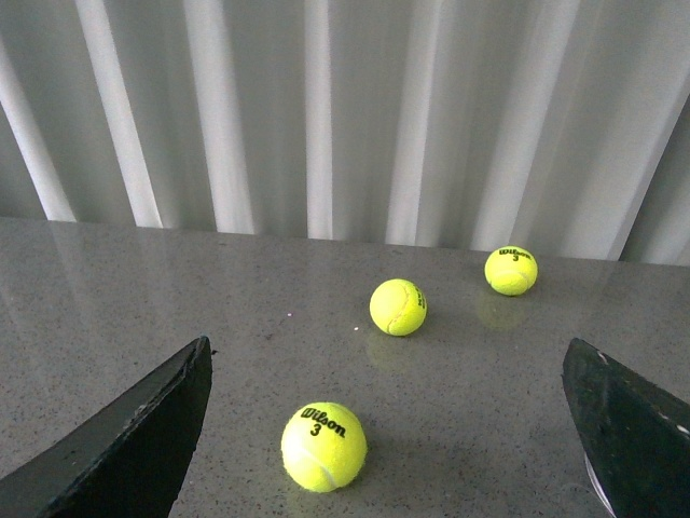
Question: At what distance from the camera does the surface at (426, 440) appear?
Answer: 39.4 centimetres from the camera.

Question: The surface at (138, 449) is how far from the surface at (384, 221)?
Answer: About 65.5 centimetres, straight-line.

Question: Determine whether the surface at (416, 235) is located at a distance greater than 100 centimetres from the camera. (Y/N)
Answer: N.

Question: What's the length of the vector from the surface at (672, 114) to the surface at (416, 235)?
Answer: Around 37.9 centimetres.

